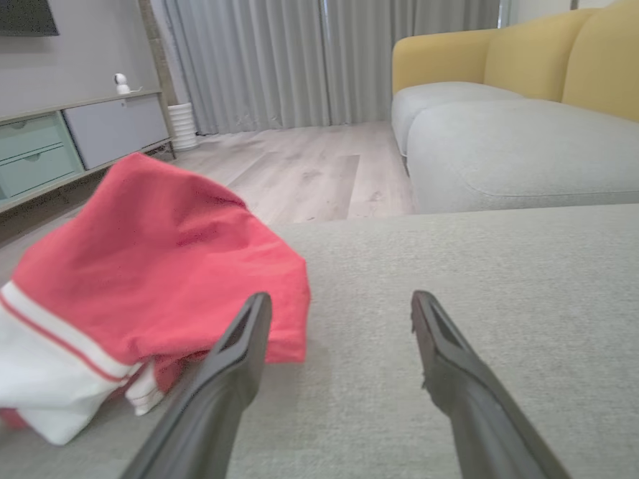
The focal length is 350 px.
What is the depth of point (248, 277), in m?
0.204
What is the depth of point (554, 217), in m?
0.376
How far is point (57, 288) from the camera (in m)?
0.185
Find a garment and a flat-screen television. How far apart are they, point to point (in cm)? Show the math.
Garment: pixel (114, 307), depth: about 19.3 cm
Flat-screen television: pixel (21, 22), depth: about 172.5 cm
Gap across the image: about 205.3 cm
Depth gap = 172.5 - 19.3 = 153.2 cm
Straight-line distance = sqrt(gap across the image^2 + depth gap^2) = sqrt(205.3^2 + 153.2^2) = 256.2 cm
